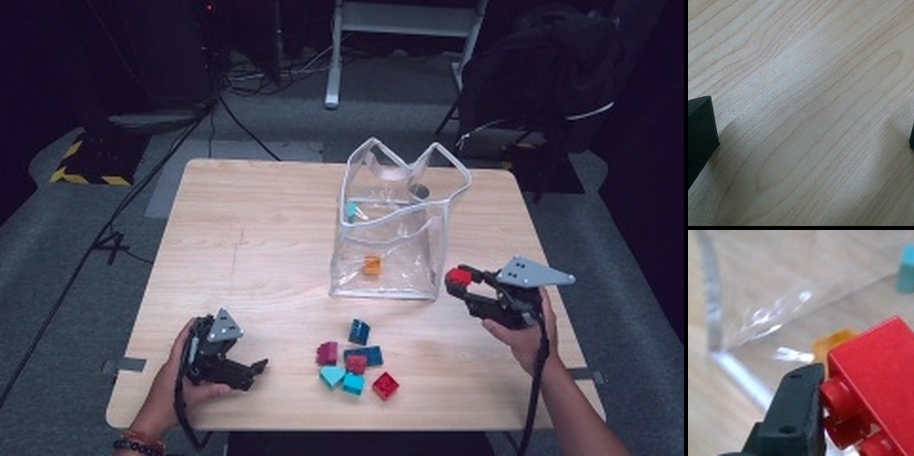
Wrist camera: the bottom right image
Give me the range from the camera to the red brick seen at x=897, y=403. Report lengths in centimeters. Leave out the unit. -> 8.2
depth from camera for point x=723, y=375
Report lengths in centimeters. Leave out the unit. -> 30.3
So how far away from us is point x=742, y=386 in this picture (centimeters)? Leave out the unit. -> 28.9
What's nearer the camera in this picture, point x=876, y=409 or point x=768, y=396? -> point x=876, y=409
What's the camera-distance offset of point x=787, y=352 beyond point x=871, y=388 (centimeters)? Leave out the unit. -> 23.3
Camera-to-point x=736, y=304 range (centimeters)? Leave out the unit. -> 32.4
